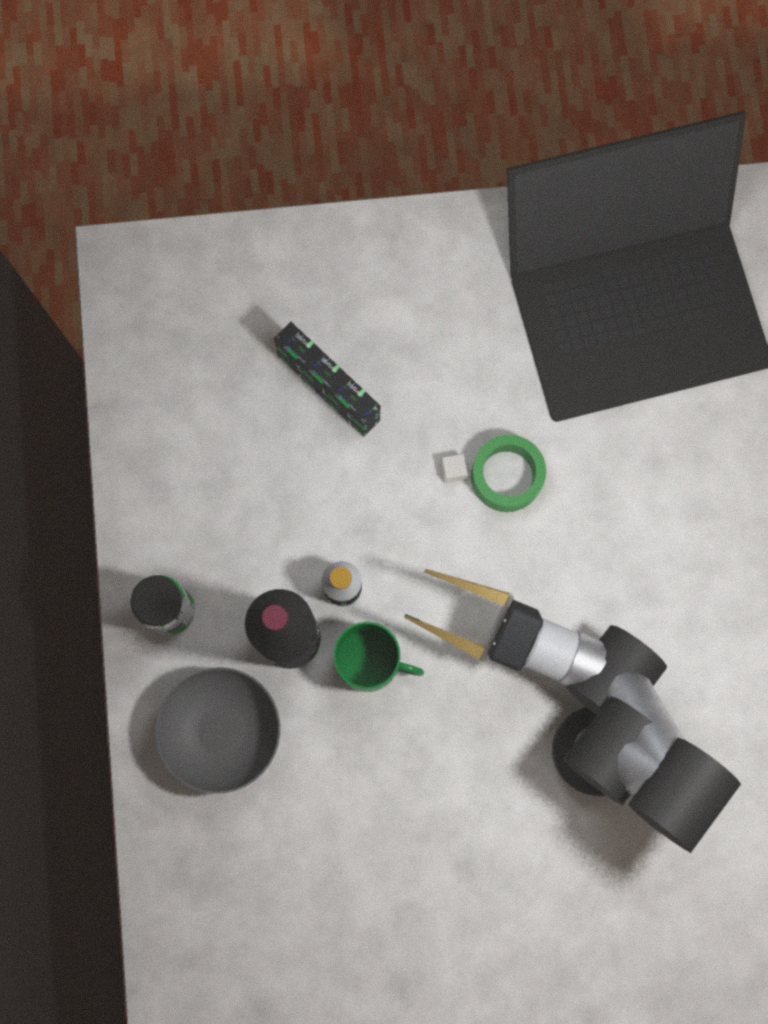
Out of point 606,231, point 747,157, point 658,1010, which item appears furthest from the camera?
point 747,157

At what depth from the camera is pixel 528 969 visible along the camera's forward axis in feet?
6.16

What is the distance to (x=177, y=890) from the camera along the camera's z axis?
1891 mm

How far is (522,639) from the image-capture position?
70.52 inches

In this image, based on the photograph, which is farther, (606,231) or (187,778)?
(606,231)

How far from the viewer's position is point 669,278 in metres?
2.04

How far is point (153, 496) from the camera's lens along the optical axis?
198.8 cm

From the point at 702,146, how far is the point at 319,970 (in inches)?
49.89

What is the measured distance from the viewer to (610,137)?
9.322 feet

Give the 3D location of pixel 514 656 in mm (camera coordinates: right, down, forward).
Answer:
(173, 191, 1795)

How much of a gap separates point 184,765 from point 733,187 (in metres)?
1.15

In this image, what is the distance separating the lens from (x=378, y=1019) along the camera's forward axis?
73.36 inches

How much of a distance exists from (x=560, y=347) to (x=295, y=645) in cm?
63.8

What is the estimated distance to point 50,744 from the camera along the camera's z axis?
84.82 inches

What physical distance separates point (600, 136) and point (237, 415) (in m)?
1.25

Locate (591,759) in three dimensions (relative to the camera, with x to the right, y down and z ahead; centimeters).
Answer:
(26.2, 31.3, 171.6)

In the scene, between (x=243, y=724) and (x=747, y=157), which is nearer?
(x=243, y=724)
